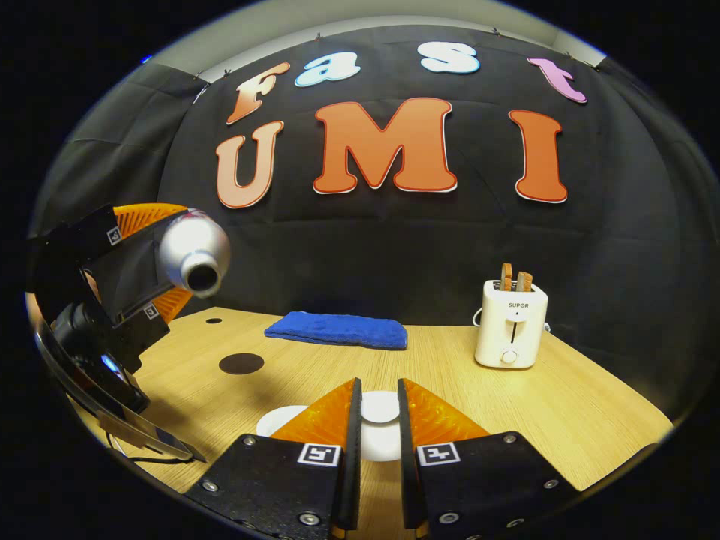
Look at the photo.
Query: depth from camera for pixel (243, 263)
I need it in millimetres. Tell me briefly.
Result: Around 802 mm.
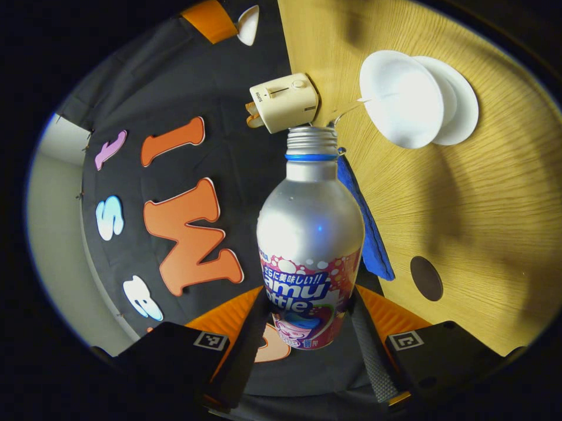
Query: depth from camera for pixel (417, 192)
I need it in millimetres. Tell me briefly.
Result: Around 179 mm.
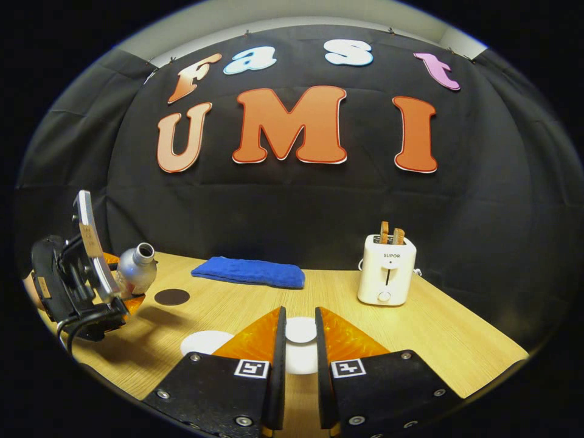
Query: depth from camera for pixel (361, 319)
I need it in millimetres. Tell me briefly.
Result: Around 351 mm.
